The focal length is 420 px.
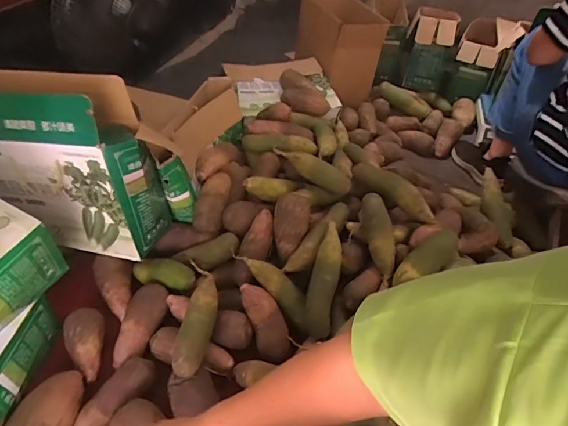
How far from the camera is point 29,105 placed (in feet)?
2.536

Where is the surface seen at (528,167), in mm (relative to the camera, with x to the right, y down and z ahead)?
(594, -111, 1020)

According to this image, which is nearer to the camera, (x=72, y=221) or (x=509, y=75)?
(x=72, y=221)

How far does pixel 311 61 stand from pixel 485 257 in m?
0.951

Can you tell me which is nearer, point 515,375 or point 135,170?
point 515,375

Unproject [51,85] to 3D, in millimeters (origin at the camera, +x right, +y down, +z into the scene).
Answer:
(-465, -255, 838)

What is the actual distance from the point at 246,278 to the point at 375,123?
2.805 feet

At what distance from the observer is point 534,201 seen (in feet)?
4.313

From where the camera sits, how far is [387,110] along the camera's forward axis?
1.522 metres

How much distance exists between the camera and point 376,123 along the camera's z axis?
4.875ft

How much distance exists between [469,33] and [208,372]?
1728 millimetres

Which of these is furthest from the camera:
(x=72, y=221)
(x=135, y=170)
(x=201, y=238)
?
(x=201, y=238)

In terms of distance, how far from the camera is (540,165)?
3.286ft

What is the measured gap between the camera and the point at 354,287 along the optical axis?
867mm

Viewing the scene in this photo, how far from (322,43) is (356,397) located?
133.1cm

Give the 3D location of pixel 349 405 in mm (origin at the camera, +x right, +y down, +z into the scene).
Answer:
(57, 169, 368)

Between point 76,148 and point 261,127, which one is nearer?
point 76,148

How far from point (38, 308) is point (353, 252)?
0.636 meters

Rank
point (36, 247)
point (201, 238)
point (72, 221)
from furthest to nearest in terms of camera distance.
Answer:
point (201, 238), point (72, 221), point (36, 247)

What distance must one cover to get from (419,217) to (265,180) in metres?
0.360

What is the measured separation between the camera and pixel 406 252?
0.907m

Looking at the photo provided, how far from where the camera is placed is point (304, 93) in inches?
54.89

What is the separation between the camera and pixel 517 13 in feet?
7.008
